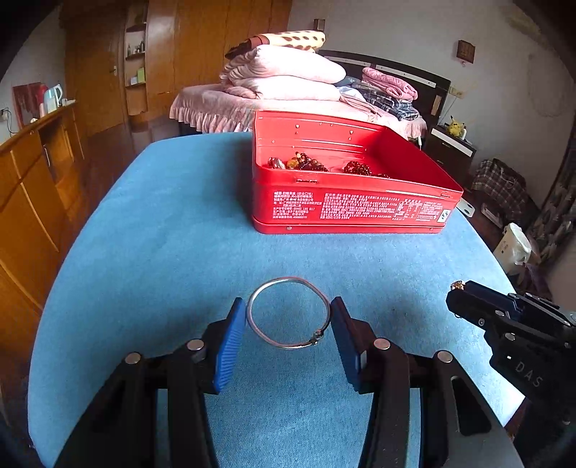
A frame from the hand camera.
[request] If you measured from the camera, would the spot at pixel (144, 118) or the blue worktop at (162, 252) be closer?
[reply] The blue worktop at (162, 252)
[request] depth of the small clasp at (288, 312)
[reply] 15.6 centimeters
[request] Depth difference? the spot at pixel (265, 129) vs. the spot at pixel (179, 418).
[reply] 29.7 centimeters
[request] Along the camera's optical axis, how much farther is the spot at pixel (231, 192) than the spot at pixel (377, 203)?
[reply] 5.5 centimeters
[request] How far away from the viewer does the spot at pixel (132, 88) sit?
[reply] 191.8 centimeters
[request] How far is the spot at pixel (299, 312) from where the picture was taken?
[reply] 15.7 centimeters
